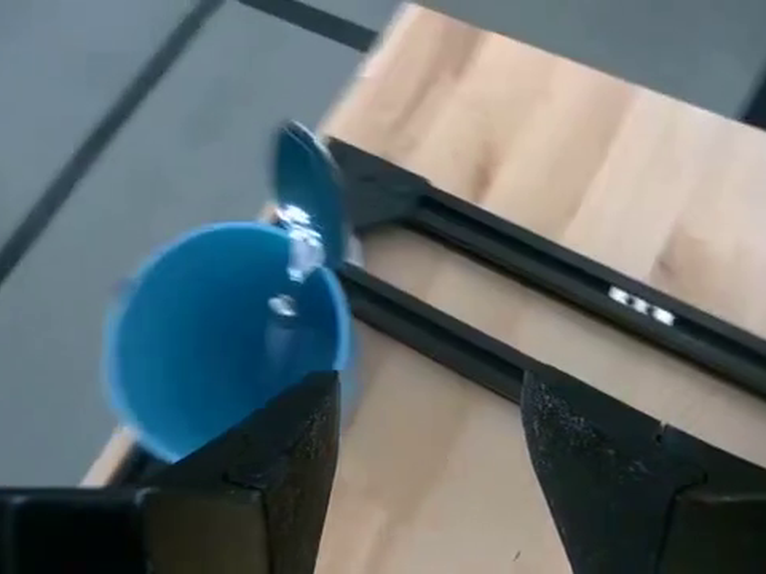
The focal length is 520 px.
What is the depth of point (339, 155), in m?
0.270
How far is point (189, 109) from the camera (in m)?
1.360
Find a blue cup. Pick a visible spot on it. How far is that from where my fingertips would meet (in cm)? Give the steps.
Where the fingertips would meet: at (439, 378), depth ≈ 10.9 cm
Blue cup: at (206, 353), depth ≈ 19.5 cm
Forward = object depth - fingertip depth = 19.5 - 10.9 = 8.6 cm
Right of the fingertips ≈ -7.9 cm
Down from the fingertips ≈ 0.5 cm
Distance = sqrt(forward^2 + right^2 + down^2) = sqrt(8.6^2 + (-7.9)^2 + 0.5^2) = 11.7 cm
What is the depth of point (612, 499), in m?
0.076
